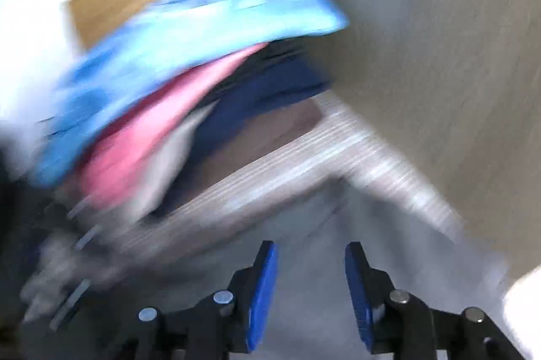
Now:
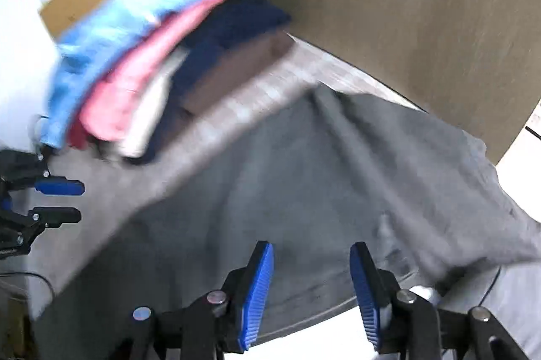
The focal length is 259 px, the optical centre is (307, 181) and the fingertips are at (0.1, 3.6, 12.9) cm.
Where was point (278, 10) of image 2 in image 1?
[320, 74]
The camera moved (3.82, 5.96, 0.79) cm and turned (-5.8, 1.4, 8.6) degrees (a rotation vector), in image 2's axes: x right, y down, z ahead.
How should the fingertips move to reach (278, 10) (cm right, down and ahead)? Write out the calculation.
Same point in image 1: (320, 74)
Lens distortion: too large to triangulate
Depth by eye ≈ 25.3 cm
Right of the camera ≈ -3.4 cm
Down from the camera ≈ -20.0 cm
Offset = (right, down, depth) - fingertips = (-3.4, -20.0, 25.3) - (0.1, 3.6, 12.9) = (-3.5, -23.6, 12.4) cm
Between the fingers? no
